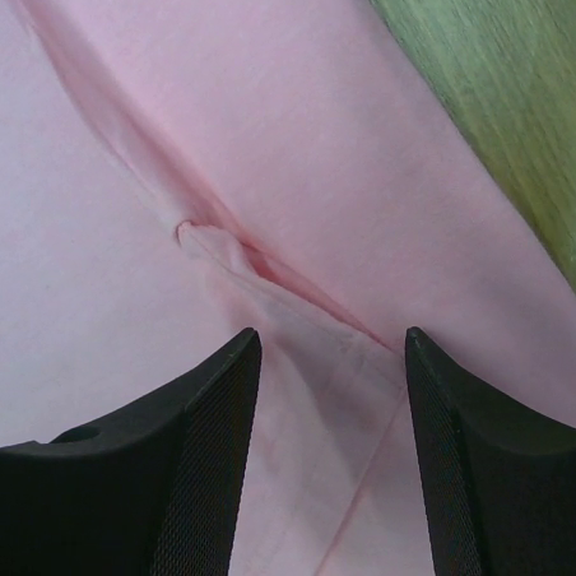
In the pointing direction, the distance still to close between the jaws and the pink cloth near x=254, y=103 is 6 centimetres.
Seen from the wrist camera, the pink cloth is offset from the fingertips by 2 centimetres left.
